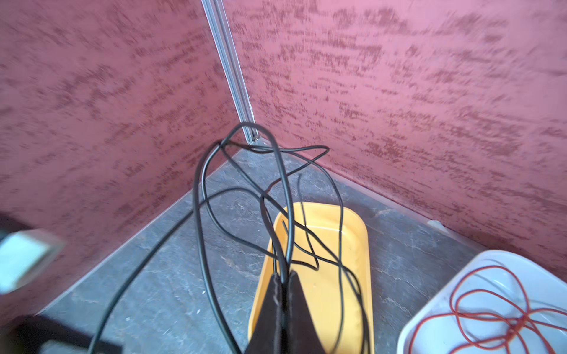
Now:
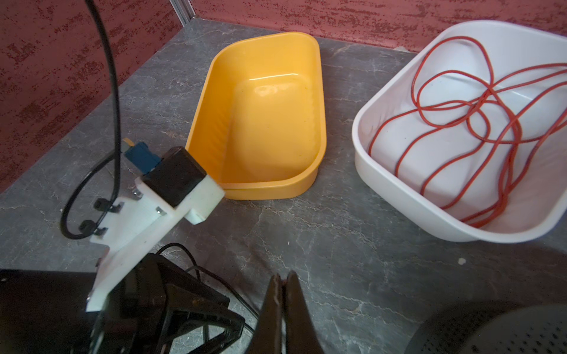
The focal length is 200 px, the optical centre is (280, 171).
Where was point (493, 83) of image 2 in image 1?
[529, 311]
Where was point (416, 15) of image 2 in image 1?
[451, 208]
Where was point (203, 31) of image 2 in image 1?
[264, 156]
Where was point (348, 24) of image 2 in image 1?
[389, 189]
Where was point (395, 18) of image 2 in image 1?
[432, 203]
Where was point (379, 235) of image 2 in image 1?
out of view
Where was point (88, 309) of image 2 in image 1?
out of view
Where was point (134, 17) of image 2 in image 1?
[213, 138]
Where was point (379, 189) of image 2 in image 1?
out of view
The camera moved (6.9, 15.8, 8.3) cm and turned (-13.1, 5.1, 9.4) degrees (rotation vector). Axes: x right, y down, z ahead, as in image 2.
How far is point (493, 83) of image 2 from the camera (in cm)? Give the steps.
In image 1: (529, 311)
Lens distortion: small, but non-square pixels can throw off triangulation
Depth by eye ≈ 25.3 cm
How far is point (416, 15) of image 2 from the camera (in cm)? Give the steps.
In image 1: (451, 208)
Lens distortion: small, but non-square pixels can throw off triangulation
Depth by eye ≈ 31.5 cm
